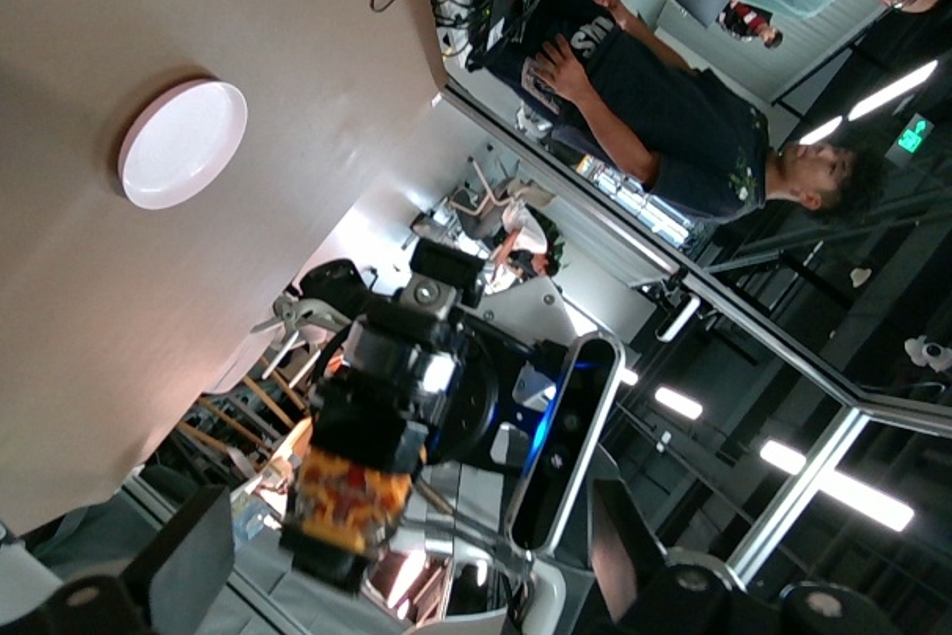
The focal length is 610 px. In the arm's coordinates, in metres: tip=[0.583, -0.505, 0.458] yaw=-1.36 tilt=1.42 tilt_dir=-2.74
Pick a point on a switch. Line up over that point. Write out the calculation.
Switch: pixel (347, 491)
Spot straight below the gripper: left of the image
Offset right in the image: about -0.034 m, after correcting for the viewing angle (in raw pixels, the point is right of the landing spot)
Offset up in the image: about -0.089 m
Image right, in the arm's axes = (cos(yaw), sin(yaw)) = (cos(-1.36), sin(-1.36)) = (0.209, -0.978)
Image up, in the arm's axes = (-sin(yaw), cos(yaw)) = (0.978, 0.209)
Move = offset right * image right + offset up * image up = -0.034 * (0.209, -0.978) + (-0.089) * (0.978, 0.209) = (-0.094, 0.015) m
Goal = tip + move = (0.583, -0.505) + (-0.094, 0.015) = (0.489, -0.490) m
Distance to move = sqrt((-0.094)^2 + 0.015^2) = 0.095 m
Lined up to begin with (within 0.02 m)? 0.095 >= 0.02, so no
